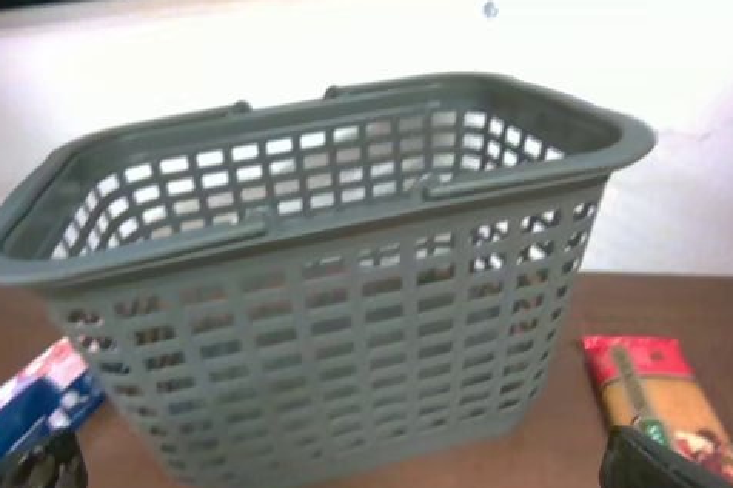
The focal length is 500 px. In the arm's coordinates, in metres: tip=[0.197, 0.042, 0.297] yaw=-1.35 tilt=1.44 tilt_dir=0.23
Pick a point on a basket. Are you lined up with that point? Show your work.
Basket: pixel (297, 262)
Going straight down, the gripper lands: below the image
Offset right in the image ≈ -0.037 m
Offset up in the image ≈ 0.183 m
Image right, in the arm's axes = (cos(yaw), sin(yaw)) = (cos(-1.35), sin(-1.35)) = (0.219, -0.976)
Image up, in the arm's axes = (-sin(yaw), cos(yaw)) = (0.976, 0.219)
Move = offset right · image right + offset up · image up = -0.037 · (0.219, -0.976) + 0.183 · (0.976, 0.219) = (0.171, 0.076) m
New position = tip + move = (0.197, 0.042) + (0.171, 0.076) = (0.368, 0.118) m
Distance to move = √(0.171² + 0.076²) = 0.187 m
Lined up (within 0.02 m)? 0.187 ≥ 0.02, so no
